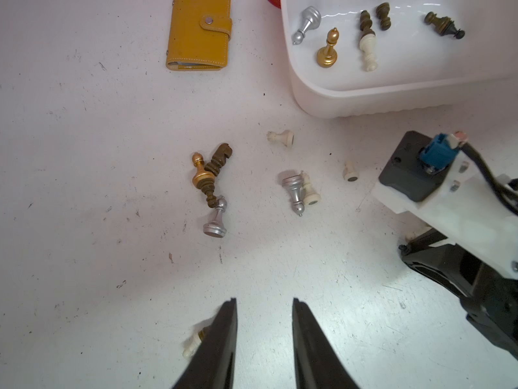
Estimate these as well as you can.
### What's the spacing between the jaw tips and the brass pawn near (x=204, y=179) (cm)?
about 16.9 cm

